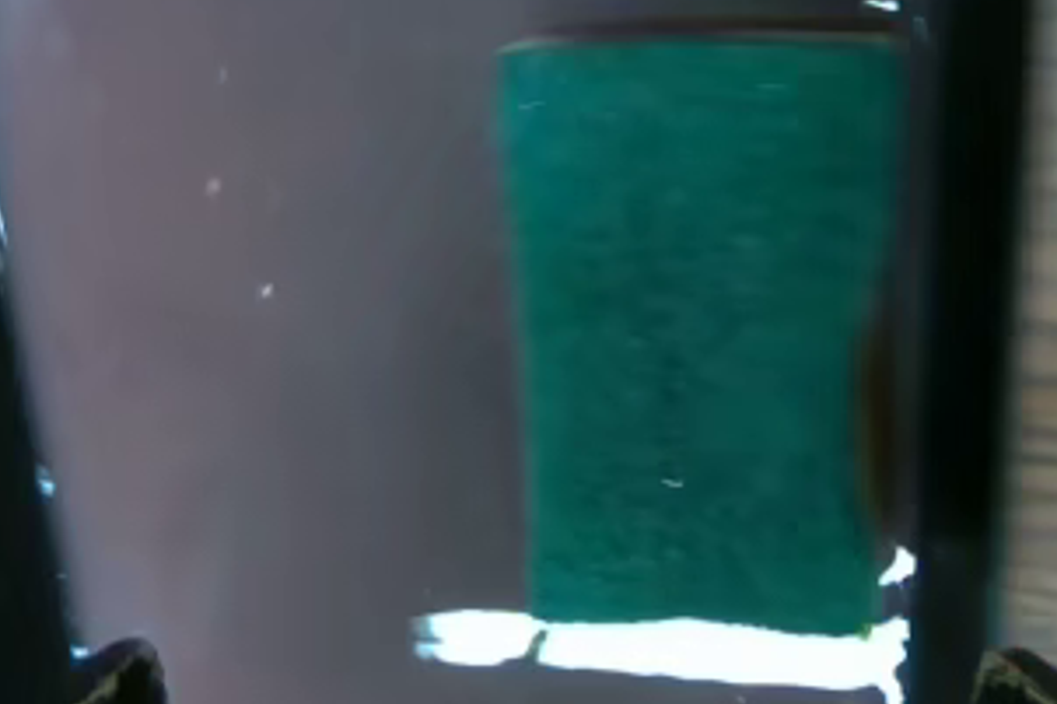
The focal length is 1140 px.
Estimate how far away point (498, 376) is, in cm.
20.4
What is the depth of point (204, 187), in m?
0.20
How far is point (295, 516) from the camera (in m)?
0.22
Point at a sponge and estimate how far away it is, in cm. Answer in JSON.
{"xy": [701, 148], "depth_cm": 15.6}
